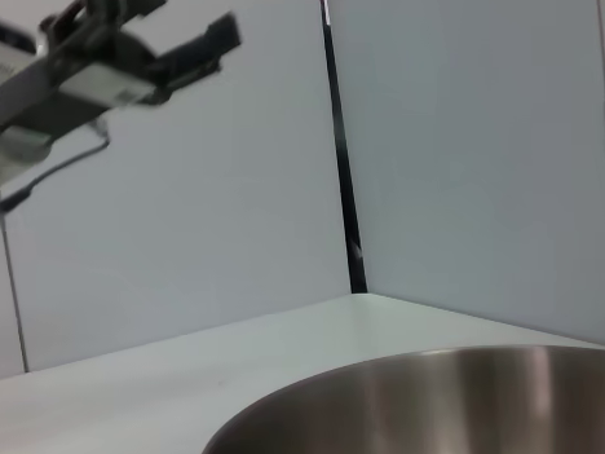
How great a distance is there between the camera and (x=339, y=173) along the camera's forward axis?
977mm

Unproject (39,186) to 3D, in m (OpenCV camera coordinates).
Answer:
(-0.272, -0.042, 0.808)

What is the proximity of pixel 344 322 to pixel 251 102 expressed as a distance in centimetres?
27.7

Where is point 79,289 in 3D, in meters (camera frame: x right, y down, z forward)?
(-0.238, 0.066, 0.835)

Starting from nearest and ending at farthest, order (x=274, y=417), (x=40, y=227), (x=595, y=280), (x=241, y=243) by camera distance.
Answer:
(x=274, y=417) → (x=595, y=280) → (x=40, y=227) → (x=241, y=243)

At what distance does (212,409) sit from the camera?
25.20 inches

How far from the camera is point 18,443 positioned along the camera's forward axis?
2.020 ft

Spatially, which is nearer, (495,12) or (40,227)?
(495,12)

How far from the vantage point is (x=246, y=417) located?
35.0 cm

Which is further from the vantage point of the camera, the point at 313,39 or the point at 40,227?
the point at 313,39

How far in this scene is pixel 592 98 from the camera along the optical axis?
0.639m

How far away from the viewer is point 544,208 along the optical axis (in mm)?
706

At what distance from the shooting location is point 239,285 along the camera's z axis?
0.921 meters

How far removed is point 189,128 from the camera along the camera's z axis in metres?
0.879

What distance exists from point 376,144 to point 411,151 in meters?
0.067

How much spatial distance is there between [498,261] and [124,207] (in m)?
0.397

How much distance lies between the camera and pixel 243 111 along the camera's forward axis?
35.76 inches

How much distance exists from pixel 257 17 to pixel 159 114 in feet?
0.549

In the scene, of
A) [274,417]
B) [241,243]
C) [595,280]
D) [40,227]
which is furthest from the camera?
[241,243]

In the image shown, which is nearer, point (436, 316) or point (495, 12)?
point (495, 12)

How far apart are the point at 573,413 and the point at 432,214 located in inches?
19.44

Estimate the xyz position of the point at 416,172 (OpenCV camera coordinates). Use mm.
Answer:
(126, -60, 863)

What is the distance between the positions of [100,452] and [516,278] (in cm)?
41.2
